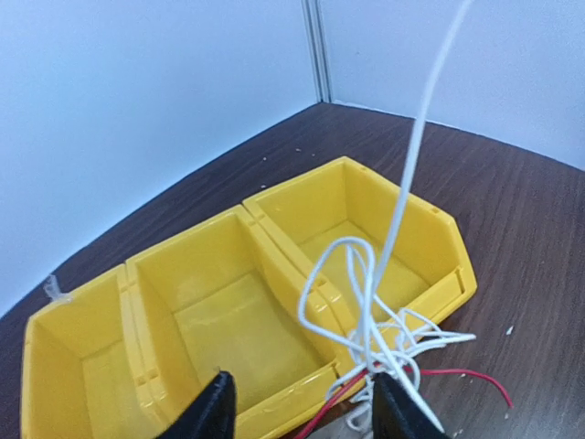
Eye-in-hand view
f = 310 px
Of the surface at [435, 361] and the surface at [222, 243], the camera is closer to the surface at [435, 361].
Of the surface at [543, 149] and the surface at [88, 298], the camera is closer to the surface at [88, 298].
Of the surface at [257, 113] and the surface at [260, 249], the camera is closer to the surface at [260, 249].
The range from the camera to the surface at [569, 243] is 261mm.
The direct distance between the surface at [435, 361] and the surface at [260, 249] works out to 166mm.
